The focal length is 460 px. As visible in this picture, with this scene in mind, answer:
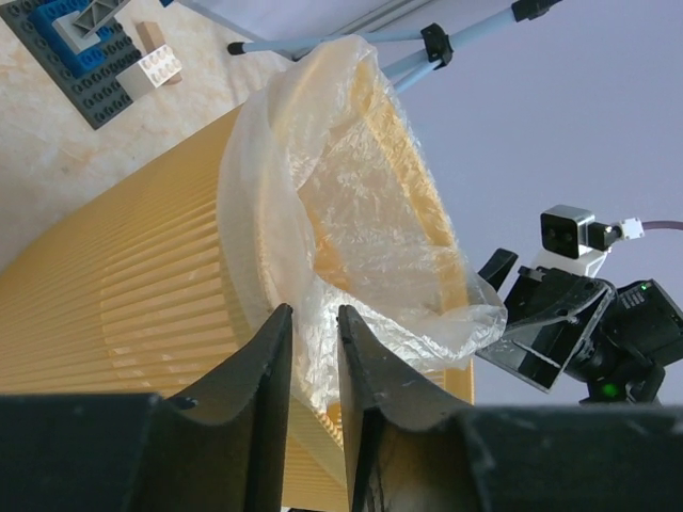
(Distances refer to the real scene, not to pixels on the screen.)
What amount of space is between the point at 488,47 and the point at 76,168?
0.712 m

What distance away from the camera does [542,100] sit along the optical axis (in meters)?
0.802

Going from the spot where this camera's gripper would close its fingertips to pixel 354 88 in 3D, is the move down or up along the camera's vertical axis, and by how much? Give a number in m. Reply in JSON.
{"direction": "up", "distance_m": 0.118}

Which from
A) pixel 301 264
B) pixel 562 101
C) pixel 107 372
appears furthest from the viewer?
pixel 562 101

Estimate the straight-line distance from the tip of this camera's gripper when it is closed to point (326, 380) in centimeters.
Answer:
2.2

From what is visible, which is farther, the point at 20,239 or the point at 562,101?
the point at 562,101

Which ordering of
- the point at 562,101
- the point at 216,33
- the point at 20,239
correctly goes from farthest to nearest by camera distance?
the point at 562,101, the point at 216,33, the point at 20,239

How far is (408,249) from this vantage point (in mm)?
351

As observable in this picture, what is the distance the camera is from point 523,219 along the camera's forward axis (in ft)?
2.740

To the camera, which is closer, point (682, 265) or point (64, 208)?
point (64, 208)

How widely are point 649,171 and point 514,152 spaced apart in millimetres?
203

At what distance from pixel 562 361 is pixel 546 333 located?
0.026 m

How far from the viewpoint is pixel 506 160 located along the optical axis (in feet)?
2.751

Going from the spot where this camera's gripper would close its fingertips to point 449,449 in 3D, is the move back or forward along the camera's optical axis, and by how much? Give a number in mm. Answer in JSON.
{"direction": "back", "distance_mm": 105}

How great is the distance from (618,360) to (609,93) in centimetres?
49.9

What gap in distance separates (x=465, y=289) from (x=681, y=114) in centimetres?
60.4

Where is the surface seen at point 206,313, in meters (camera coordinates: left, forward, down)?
(0.049, 0.166, 0.021)

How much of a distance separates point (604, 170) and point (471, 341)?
2.078 feet

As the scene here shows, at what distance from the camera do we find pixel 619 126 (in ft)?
2.482

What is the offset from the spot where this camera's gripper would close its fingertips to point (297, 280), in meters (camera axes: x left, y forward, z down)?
(0.006, 0.000, -0.012)

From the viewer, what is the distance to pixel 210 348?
6.57 inches

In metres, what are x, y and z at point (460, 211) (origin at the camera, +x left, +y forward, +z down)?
(-0.222, 0.882, -0.083)

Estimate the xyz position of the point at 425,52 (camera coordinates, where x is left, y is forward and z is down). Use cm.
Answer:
(-11.5, 64.2, -28.1)

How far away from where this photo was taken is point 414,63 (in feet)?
2.101

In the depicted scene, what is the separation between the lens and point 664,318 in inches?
17.16

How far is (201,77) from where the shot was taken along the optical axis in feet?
2.111

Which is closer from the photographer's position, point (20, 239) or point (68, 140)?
point (20, 239)
